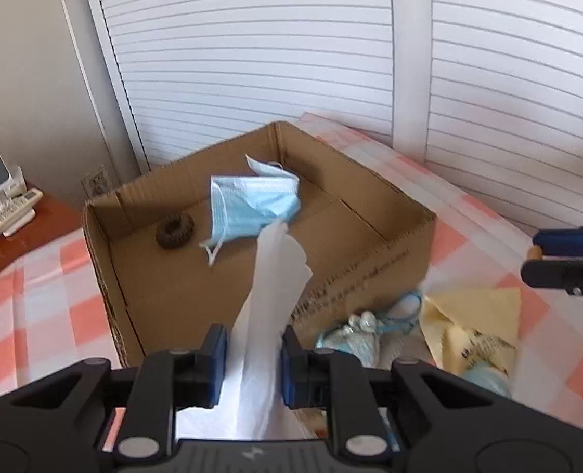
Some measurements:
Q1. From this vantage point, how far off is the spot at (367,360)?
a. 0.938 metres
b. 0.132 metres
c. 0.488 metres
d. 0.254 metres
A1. d

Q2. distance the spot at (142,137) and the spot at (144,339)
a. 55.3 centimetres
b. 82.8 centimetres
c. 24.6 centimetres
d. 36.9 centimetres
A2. b

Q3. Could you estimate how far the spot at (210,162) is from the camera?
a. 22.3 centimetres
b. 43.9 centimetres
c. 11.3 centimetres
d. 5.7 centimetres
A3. b

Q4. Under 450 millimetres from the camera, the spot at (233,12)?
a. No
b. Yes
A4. a

